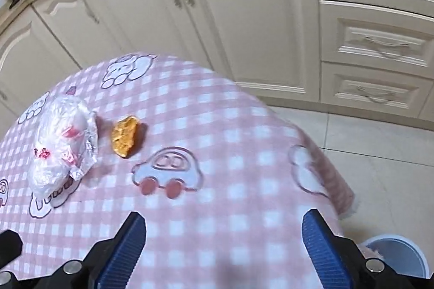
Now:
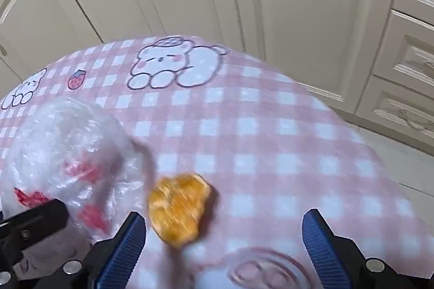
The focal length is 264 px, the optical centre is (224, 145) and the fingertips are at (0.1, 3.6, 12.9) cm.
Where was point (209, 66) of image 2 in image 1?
[145, 66]
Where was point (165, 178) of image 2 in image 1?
[119, 122]
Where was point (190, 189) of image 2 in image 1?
[131, 125]
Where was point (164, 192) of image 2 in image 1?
[119, 131]
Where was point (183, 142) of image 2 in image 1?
[131, 108]
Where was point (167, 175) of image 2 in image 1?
[120, 121]
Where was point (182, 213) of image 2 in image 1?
[127, 139]
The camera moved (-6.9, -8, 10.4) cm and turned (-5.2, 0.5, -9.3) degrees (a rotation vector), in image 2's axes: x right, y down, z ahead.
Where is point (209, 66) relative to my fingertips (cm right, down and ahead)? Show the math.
Same point in image 1: (145, 66)
Lens distortion: too large to triangulate
Depth by eye ≈ 18.7 cm
Right of the camera ≈ -1.1 cm
Down from the camera ≈ -5.8 cm
Offset = (right, down, depth) - fingertips = (-1.1, -5.8, 18.7) - (0.1, 3.6, 12.9) = (-1.2, -9.4, 5.8) cm
If I closed now, would that point be between the fingertips? no
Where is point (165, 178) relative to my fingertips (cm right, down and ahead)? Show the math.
Same point in image 1: (119, 122)
Lens distortion: small
Without the rotation = (119, 122) rotated by (5.2, -0.5, 9.3) degrees = (122, 80)
Disparity in y = 80 - 178 = -98 px
Pixels from centre = 80 - 145 = -65 px
Depth = (focal length · move down - pixels from centre · move ahead) / disparity = (264 · (-8) - (-65) · 10.4) / (-98) = (-2112 - (-676)) / (-98) = -1436 / (-98) = 14.7 cm
Right of the camera = (x - centre x) · depth / focal length = (165 - 224) · 14.7 / 264 = -3.3 cm
Down from the camera = (y - centre y) · depth / focal length = (178 - 145) · 14.7 / 264 = 1.8 cm
Offset = (right, down, depth) - fingertips = (-3.3, 1.8, 14.7) - (0.1, 3.6, 12.9) = (-3.4, -1.8, 1.8) cm
If I closed now, would that point be between the fingertips? no
